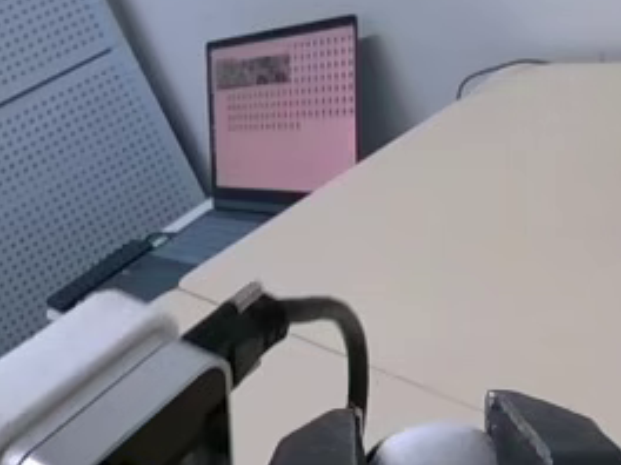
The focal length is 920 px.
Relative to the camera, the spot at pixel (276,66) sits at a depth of 114.3 cm.
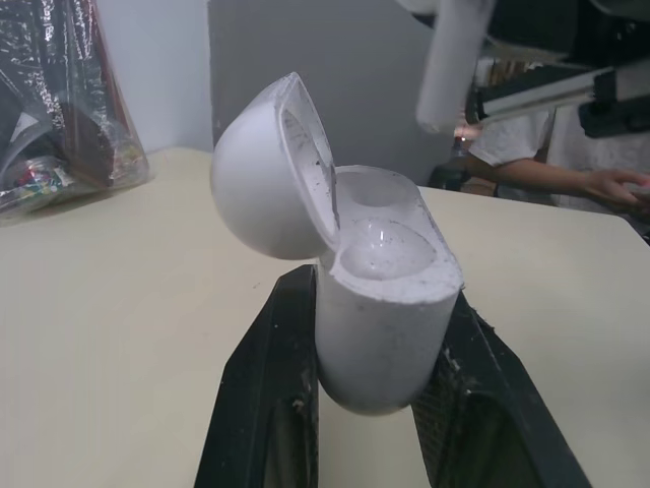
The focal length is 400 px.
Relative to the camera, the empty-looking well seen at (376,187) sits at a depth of 7.9 cm.
